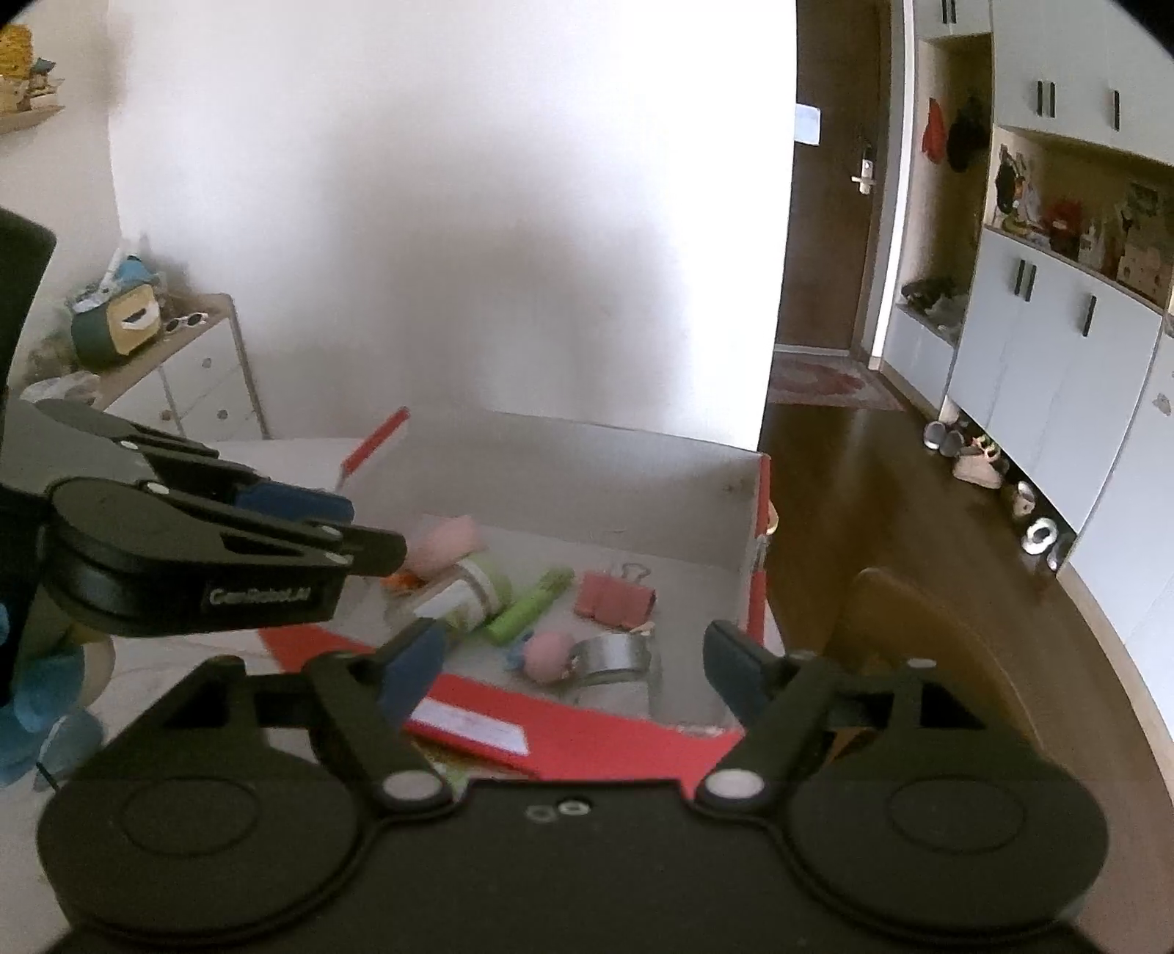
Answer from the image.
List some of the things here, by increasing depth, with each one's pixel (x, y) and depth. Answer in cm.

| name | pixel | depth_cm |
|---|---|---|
| pink ball | [547, 655] | 30.8 |
| pink ball | [451, 541] | 35.3 |
| red binder clip | [620, 602] | 35.4 |
| green marker | [526, 610] | 35.4 |
| brown chair | [884, 622] | 36.1 |
| red and white box | [542, 494] | 40.9 |
| white drawer cabinet | [147, 403] | 77.7 |
| white drawer cabinet | [191, 373] | 91.2 |
| white drawer cabinet | [223, 413] | 104.3 |
| shoe | [1043, 535] | 134.1 |
| shoe | [976, 470] | 165.7 |
| shoe | [953, 444] | 181.7 |
| shoe | [935, 432] | 190.1 |
| brown door | [851, 194] | 212.0 |
| white drawer cabinet | [913, 351] | 213.6 |

